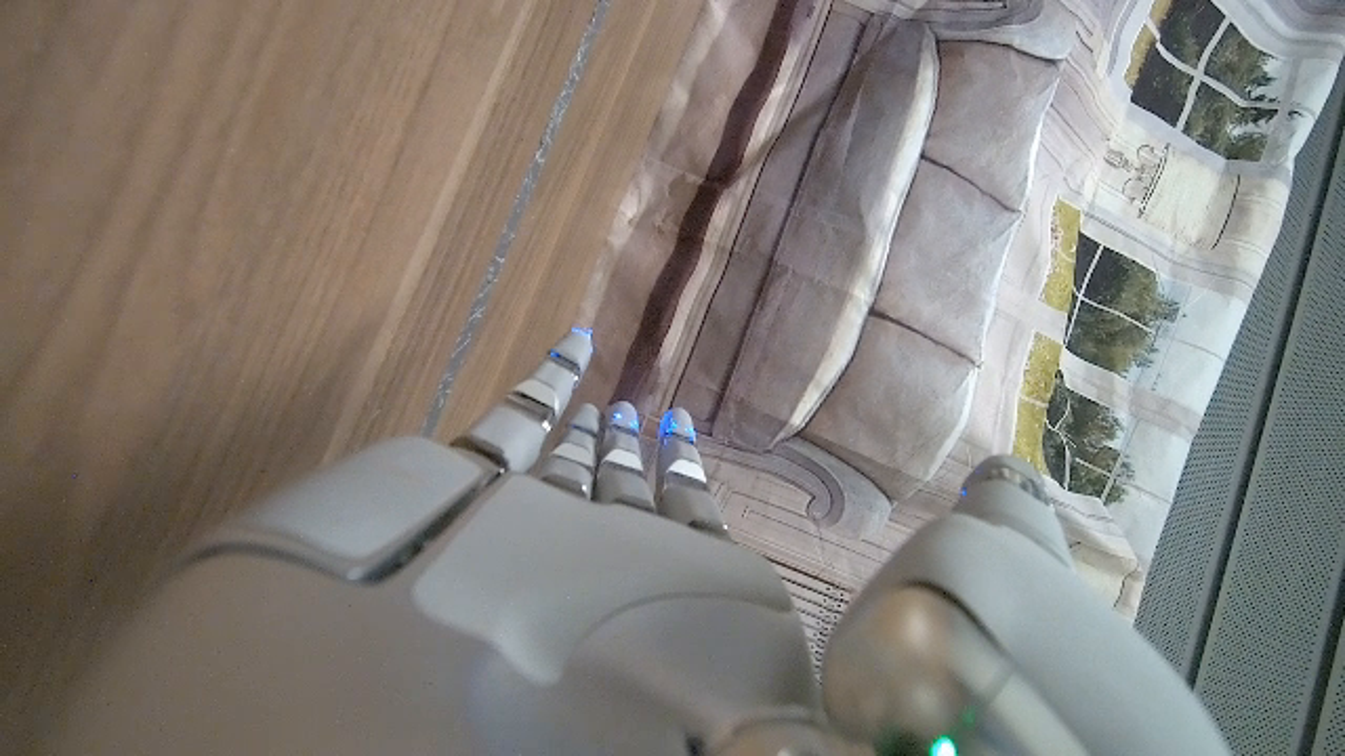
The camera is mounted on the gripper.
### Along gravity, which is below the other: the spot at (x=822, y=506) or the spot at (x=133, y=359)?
the spot at (x=133, y=359)

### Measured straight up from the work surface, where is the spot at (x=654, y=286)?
7.3 centimeters

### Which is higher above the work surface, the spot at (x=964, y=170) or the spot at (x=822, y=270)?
the spot at (x=964, y=170)

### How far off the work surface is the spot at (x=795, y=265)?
21.4 centimeters

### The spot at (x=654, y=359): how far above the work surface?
10.4 centimeters

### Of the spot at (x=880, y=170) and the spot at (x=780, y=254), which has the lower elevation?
the spot at (x=780, y=254)

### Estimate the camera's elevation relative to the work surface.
12.8 centimeters

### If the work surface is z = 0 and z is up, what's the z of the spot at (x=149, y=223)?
0.0 centimeters

